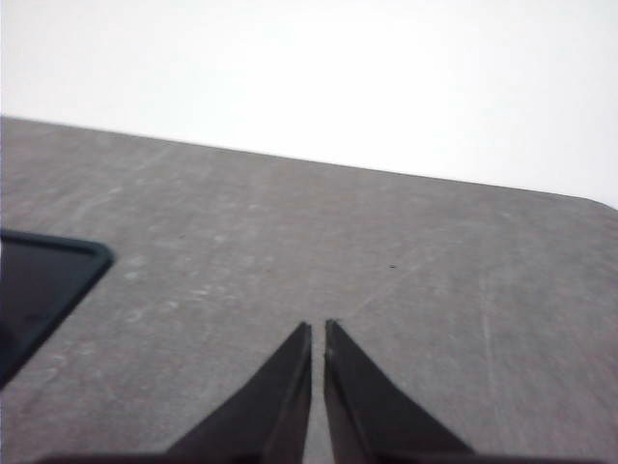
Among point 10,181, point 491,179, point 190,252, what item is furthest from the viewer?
point 491,179

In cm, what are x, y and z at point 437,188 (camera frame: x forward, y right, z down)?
(68.1, 18.8, -6.5)

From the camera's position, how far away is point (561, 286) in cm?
46.8

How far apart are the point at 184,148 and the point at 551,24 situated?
0.56 meters

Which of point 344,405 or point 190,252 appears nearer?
point 344,405

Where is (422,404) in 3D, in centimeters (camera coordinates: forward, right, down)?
(30.7, 7.4, 12.2)

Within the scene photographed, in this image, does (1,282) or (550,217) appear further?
(550,217)

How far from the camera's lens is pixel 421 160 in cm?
70.7

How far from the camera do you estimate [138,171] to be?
59.6 centimetres

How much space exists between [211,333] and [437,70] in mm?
502

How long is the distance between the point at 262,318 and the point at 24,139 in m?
0.52

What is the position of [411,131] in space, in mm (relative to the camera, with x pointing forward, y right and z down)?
(684, 148, -155)

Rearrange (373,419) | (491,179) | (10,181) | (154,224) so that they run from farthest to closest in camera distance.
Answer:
1. (491,179)
2. (10,181)
3. (154,224)
4. (373,419)

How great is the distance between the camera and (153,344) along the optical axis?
326 millimetres

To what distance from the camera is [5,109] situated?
0.71 m

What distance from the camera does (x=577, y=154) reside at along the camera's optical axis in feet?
2.24

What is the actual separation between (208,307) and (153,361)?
6.7 centimetres

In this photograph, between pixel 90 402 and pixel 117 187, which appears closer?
pixel 90 402

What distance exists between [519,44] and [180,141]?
0.53 metres

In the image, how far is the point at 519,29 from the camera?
60.3 cm

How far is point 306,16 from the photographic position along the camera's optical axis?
614 millimetres

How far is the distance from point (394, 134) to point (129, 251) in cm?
43.7

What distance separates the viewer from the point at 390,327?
376 mm
